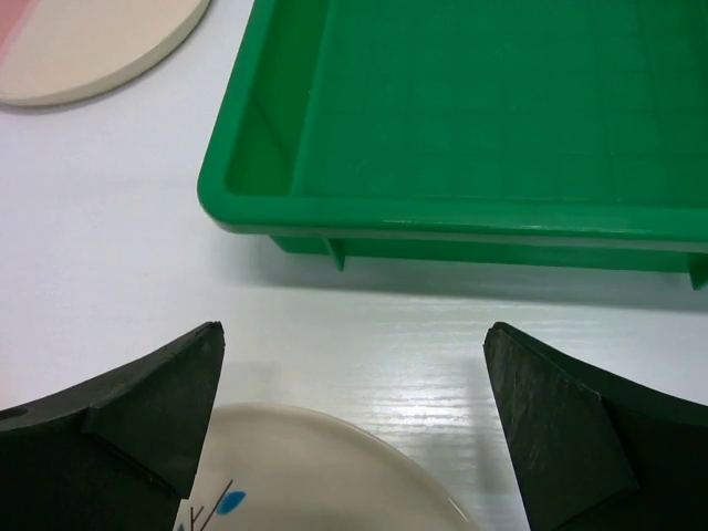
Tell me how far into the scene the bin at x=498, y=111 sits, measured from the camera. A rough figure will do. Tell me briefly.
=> I'd say 23 centimeters.
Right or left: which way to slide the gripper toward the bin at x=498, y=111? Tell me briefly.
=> Looks like right.
